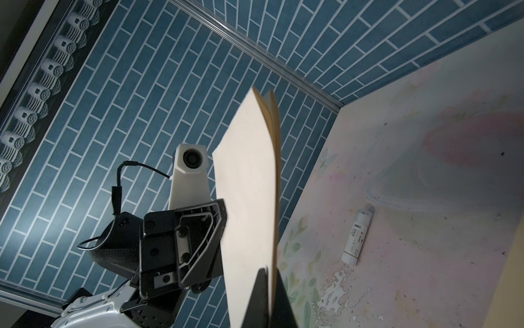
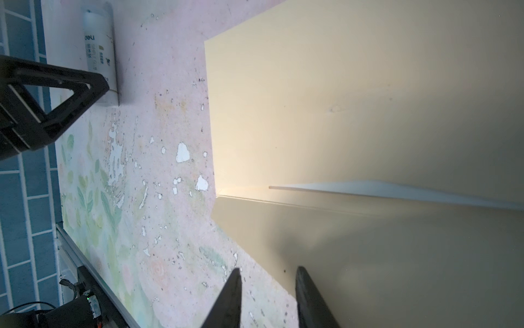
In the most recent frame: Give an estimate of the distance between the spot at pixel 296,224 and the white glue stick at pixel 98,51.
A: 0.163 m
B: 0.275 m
B: 0.275 m
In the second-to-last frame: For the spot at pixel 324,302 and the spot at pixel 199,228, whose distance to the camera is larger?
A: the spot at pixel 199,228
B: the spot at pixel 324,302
B: the spot at pixel 324,302
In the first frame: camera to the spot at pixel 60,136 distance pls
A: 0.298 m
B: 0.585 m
B: 0.585 m
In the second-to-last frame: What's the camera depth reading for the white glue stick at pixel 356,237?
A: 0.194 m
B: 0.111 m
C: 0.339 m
C: 0.339 m
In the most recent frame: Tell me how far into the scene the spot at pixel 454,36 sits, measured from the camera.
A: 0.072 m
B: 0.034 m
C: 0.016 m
A: 0.072 m
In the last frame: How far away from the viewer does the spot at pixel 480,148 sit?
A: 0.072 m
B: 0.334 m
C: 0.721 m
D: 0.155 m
A: 0.072 m
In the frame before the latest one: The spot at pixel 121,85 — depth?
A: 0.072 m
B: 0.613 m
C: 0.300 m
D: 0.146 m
B: 0.613 m
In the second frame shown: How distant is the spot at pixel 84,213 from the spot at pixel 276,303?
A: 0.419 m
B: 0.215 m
A: 0.419 m
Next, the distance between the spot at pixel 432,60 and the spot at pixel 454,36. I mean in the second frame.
0.009 m
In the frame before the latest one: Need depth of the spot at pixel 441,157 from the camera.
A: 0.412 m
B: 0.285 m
B: 0.285 m
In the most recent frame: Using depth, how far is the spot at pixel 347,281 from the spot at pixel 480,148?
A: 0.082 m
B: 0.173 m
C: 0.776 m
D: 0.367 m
A: 0.082 m
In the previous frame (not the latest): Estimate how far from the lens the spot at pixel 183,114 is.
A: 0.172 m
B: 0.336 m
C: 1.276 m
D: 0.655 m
D: 0.655 m
